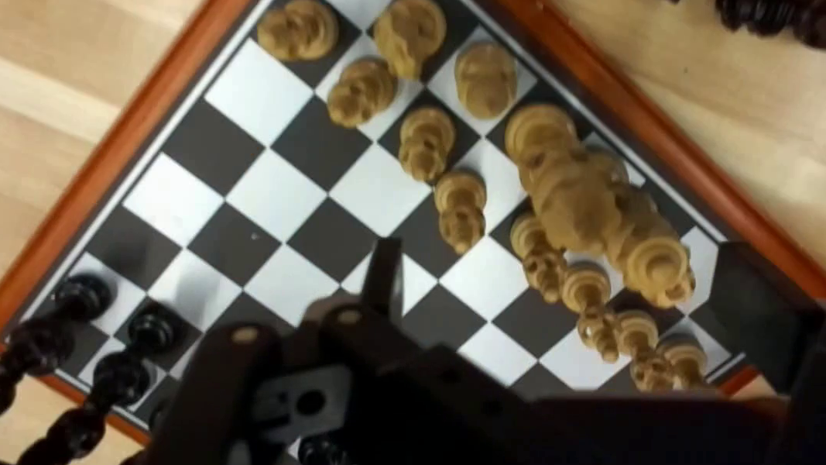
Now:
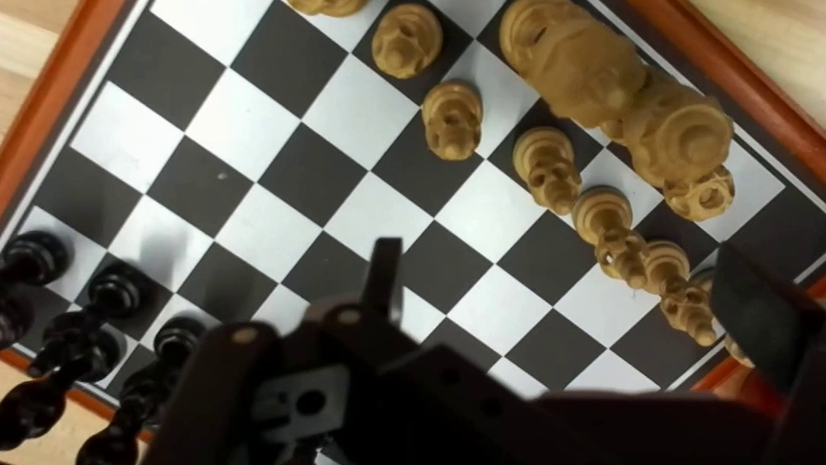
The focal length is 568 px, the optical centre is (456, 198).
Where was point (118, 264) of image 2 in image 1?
[155, 306]
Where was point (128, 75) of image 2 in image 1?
[180, 149]
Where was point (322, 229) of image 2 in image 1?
[339, 285]
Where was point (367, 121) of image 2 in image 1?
[385, 198]
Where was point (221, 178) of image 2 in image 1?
[253, 238]
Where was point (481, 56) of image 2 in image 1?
[487, 152]
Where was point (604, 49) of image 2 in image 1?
[589, 204]
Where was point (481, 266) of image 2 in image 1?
[476, 323]
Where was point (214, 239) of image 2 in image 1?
[243, 288]
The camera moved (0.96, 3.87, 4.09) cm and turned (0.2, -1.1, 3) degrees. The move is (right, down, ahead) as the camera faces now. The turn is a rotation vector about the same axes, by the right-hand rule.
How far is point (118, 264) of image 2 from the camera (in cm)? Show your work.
In image 1: (155, 306)
Lens distortion: small
Without the rotation = (155, 306) rotated by (-0.2, 1.1, -3) degrees = (175, 322)
Disparity in y = 322 - 264 = 58 px
Pixels from centre = 322 - 198 = 124 px
Depth = (focal length * move down - pixels from centre * move ahead) / disparity = (568 * 3.87 - 124 * 4.09) / 58 = (2198.16 - 507.16) / 58 = 1691 / 58 = 29.2 cm
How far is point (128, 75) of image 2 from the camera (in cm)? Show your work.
In image 1: (180, 149)
Lens distortion: small
Without the rotation = (180, 149) rotated by (-0.2, 1.1, -3) degrees = (191, 166)
Disparity in y = 166 - 75 = 91 px
Pixels from centre = 166 - 198 = -32 px
Depth = (focal length * move down - pixels from centre * move ahead) / disparity = (568 * 3.87 - (-32) * 4.09) / 91 = (2198.16 - (-130.88)) / 91 = 2329.04 / 91 = 25.6 cm
